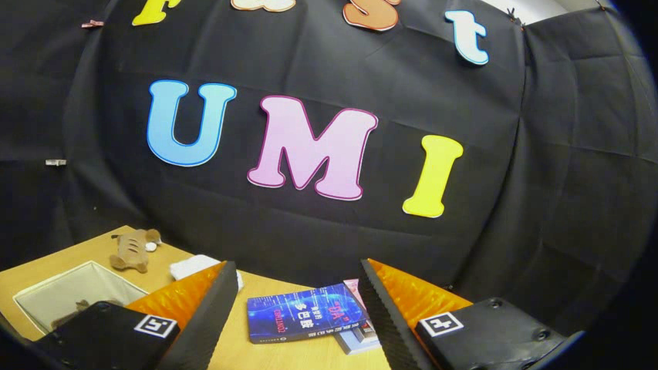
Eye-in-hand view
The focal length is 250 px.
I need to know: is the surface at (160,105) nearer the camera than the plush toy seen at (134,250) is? No.
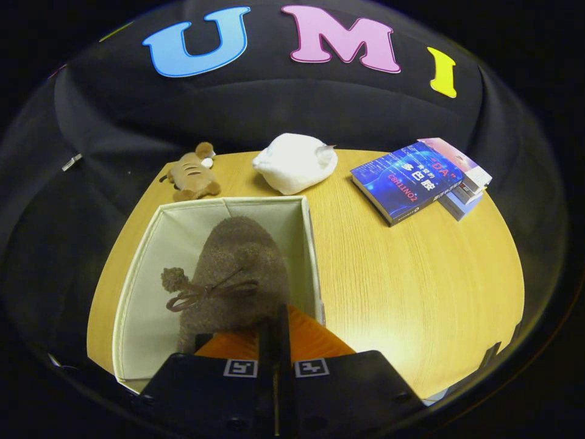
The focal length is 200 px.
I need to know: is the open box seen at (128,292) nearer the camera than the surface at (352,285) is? Yes.
